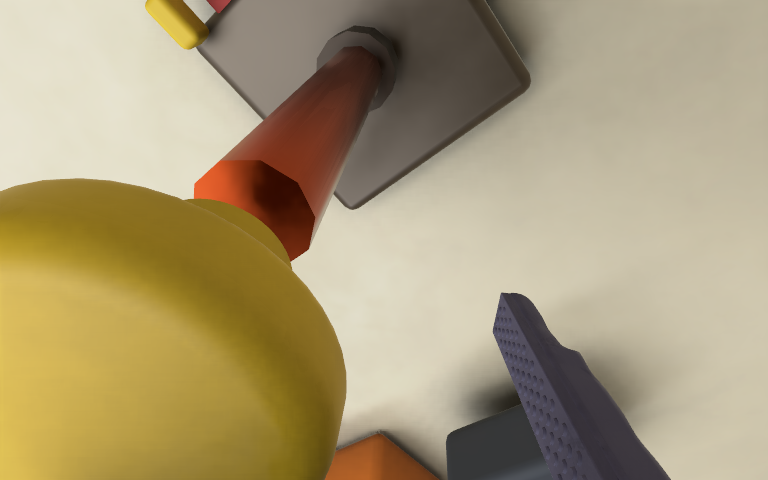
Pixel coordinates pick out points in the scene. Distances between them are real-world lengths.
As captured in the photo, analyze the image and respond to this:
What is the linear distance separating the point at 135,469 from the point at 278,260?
0.025 meters

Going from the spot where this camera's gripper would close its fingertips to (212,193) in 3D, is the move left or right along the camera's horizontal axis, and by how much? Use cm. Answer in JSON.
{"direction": "left", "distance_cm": 3.1}

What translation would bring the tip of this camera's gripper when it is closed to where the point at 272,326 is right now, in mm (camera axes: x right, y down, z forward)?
(-10, -15, -131)

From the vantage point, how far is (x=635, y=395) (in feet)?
1.083

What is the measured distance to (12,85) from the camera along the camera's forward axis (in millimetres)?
234

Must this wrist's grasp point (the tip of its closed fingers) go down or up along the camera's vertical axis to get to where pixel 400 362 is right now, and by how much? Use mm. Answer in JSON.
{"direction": "down", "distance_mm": 68}

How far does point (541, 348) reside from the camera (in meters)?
0.128

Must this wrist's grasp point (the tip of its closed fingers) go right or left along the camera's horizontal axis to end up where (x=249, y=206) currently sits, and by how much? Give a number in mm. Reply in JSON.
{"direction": "left", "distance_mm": 25}

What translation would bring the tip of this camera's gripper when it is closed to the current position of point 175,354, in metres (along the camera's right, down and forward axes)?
(-0.017, -0.013, -0.133)

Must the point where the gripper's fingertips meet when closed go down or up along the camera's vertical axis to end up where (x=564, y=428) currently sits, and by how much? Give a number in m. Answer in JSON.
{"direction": "down", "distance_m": 0.020}

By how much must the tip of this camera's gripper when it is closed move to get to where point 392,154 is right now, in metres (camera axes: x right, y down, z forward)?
(0.003, -0.063, 0.049)

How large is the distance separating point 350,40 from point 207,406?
0.530 ft

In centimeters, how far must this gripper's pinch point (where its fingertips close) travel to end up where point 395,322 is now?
14.4

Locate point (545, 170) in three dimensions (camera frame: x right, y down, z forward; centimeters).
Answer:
(8.6, -3.7, 23.9)

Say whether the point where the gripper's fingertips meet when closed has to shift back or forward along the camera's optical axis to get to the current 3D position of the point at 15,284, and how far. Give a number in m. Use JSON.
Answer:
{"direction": "back", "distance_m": 0.135}

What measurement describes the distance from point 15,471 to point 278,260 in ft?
0.117

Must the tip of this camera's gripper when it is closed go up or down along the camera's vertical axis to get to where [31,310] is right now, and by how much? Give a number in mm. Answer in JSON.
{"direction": "up", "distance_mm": 17}

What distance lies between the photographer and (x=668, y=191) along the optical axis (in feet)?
0.788

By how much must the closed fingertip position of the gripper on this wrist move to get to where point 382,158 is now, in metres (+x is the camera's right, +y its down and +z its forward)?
(-0.002, -0.062, 0.050)

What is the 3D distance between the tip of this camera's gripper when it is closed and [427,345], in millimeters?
162
